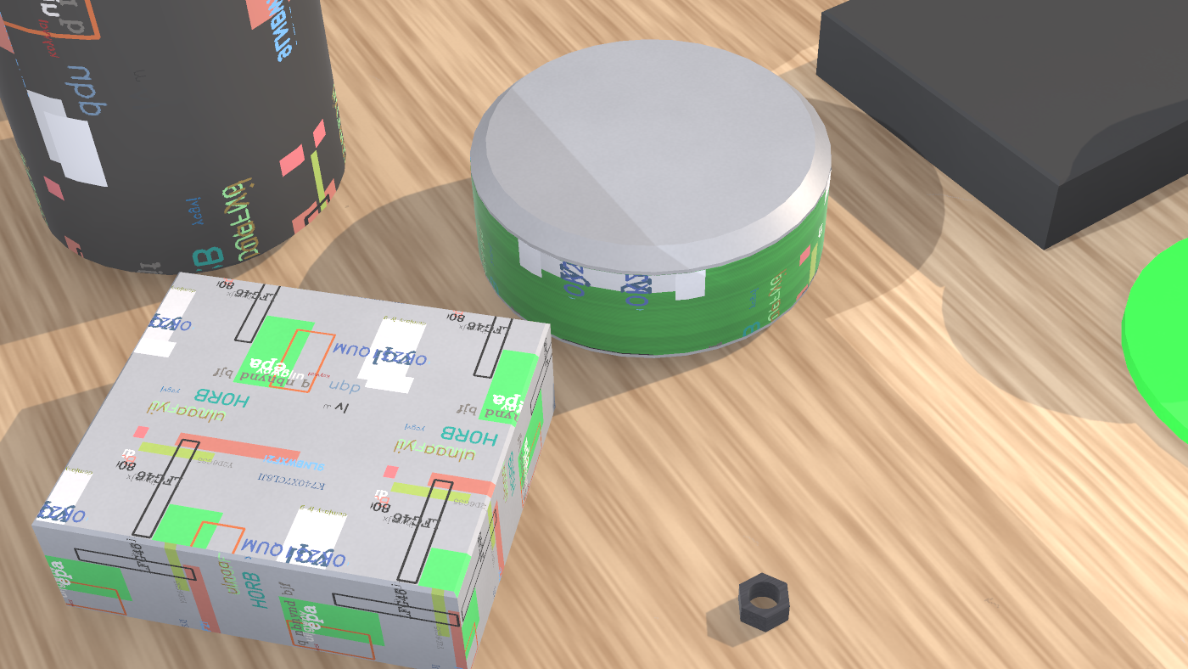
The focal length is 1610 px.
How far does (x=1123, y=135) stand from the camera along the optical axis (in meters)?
0.392

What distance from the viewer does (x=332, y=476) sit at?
315 millimetres

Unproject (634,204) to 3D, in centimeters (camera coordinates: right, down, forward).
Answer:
(0.9, -2.9, 35.9)

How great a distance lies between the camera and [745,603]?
319 mm

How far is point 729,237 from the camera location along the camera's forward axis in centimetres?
35.2

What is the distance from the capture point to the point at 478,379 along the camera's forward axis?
0.332 m

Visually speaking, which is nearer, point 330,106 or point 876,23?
point 330,106

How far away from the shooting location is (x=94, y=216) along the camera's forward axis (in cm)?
38.0

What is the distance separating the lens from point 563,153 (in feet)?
1.222

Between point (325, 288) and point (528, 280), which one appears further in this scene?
point (325, 288)

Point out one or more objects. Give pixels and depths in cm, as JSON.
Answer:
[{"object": "can", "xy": [651, 197], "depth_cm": 36.1}, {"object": "nut", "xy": [767, 590], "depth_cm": 32.5}]

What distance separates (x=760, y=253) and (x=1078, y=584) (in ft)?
0.317

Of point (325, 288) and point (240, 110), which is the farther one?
point (325, 288)

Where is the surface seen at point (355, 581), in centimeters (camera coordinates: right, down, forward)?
(-4.4, 4.6, 29.8)

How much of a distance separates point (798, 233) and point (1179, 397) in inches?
3.60

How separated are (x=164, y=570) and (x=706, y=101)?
0.548ft

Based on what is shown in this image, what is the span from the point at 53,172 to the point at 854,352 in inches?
7.54

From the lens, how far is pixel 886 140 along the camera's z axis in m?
0.428
